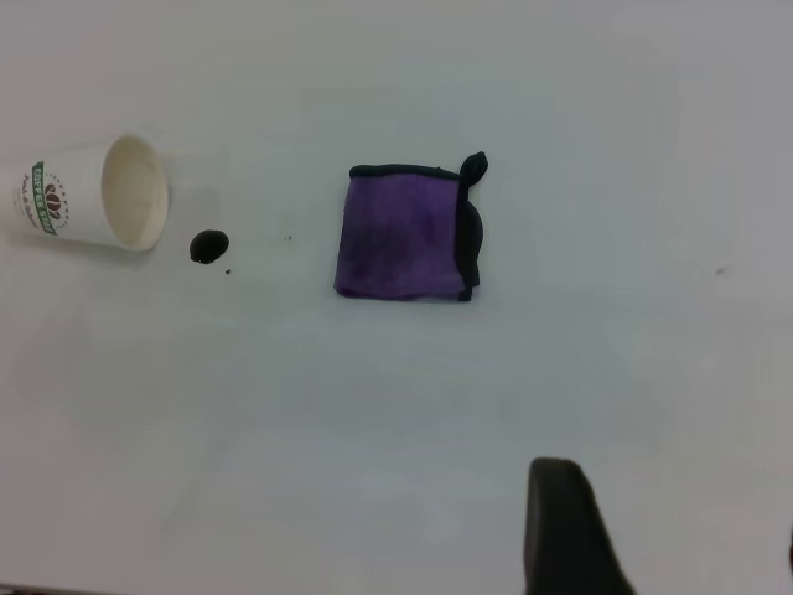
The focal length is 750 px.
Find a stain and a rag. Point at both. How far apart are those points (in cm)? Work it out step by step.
Stain: at (208, 246), depth ≈ 61.0 cm
Rag: at (405, 234), depth ≈ 58.6 cm
Difference across the image ≈ 15.9 cm
Depth difference = 61.0 - 58.6 = 2.4 cm
Total distance = sqrt(difference across the image^2 + depth difference^2) = sqrt(15.9^2 + 2.4^2) = 16.1 cm
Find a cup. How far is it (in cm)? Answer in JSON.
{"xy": [93, 192], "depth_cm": 56.0}
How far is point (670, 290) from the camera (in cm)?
55.4
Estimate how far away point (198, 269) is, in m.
0.599
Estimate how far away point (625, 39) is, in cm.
69.7
